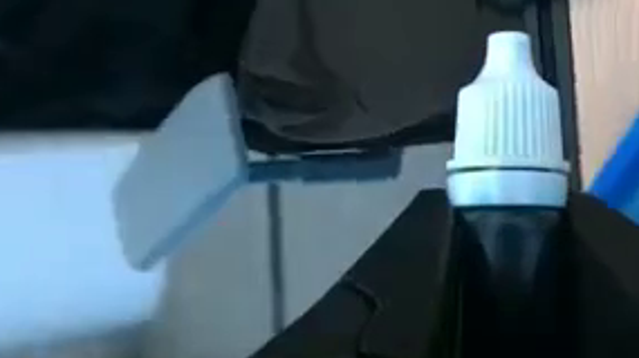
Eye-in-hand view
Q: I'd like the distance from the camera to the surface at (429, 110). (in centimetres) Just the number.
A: 61.5
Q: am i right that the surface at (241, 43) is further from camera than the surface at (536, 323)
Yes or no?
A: yes
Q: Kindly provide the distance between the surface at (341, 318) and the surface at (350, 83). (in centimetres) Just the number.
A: 56.5
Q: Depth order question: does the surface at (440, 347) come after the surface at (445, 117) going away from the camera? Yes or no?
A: no
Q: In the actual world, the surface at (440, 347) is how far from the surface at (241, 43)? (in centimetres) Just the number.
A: 58.6
